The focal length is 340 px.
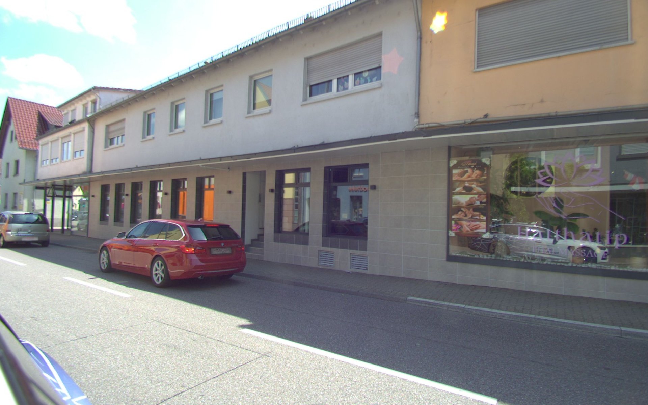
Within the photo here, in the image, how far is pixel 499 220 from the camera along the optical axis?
729 centimetres

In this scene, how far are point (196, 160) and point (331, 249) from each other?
5.27 metres

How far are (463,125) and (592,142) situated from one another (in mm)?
2461

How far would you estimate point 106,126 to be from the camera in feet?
61.7

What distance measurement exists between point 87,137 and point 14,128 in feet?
64.3

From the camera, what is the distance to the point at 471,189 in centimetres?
701

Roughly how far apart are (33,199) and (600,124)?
124 ft

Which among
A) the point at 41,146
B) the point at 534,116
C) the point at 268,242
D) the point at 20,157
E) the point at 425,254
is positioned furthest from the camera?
the point at 20,157

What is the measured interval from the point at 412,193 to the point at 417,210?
1.28 ft

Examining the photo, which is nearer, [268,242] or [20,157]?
[268,242]

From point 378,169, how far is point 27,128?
35632 mm

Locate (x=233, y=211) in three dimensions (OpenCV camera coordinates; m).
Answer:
(-2.96, 0.33, 11.61)

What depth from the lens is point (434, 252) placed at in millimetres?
7364

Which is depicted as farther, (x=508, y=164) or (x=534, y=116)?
(x=508, y=164)

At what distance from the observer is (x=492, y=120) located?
690cm

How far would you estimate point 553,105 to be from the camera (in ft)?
20.9

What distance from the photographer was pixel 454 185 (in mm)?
7194

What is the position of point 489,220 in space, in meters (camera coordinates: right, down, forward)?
(3.46, 0.37, 6.82)

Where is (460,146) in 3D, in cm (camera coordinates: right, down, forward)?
(307, -116, 730)

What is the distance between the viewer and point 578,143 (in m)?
6.88

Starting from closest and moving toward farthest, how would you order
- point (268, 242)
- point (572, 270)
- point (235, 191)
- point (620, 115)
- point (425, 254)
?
point (620, 115) → point (572, 270) → point (425, 254) → point (268, 242) → point (235, 191)

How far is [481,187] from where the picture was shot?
690 centimetres
